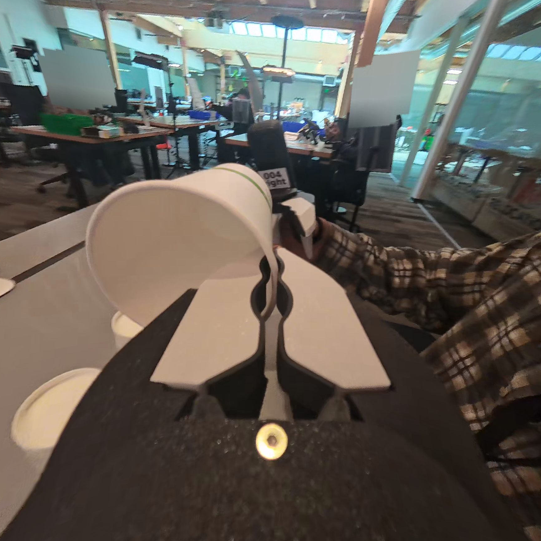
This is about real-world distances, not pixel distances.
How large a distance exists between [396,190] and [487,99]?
1.75 m

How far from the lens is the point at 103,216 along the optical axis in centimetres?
11.5

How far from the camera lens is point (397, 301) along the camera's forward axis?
1.407 feet

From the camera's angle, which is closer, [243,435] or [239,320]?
[243,435]

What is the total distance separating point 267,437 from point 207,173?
12.1 centimetres

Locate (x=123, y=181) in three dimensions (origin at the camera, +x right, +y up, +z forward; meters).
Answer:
(-1.854, 1.133, 3.200)

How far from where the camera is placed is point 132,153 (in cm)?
476.7

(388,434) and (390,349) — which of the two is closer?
(388,434)

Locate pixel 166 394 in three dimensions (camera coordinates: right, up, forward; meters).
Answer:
(-0.025, -0.030, 0.061)

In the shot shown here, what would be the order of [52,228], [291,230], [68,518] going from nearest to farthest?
[68,518], [291,230], [52,228]

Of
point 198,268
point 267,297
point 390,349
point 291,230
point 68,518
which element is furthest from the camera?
point 291,230

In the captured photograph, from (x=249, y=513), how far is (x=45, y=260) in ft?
2.27

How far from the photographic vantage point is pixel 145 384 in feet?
0.21

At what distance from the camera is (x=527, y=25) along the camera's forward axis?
2731 mm

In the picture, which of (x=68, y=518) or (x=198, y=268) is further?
(x=198, y=268)

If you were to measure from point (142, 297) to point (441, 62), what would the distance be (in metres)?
5.60

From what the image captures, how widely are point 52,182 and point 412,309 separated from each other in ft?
12.33

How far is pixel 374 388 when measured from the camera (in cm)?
6.3

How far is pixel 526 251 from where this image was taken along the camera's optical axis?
311mm

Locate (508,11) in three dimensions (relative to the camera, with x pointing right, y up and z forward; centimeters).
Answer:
(276.9, 301.0, 283.9)

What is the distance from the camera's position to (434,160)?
3.53m

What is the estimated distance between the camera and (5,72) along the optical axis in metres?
3.16

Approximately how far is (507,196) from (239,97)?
3816 mm
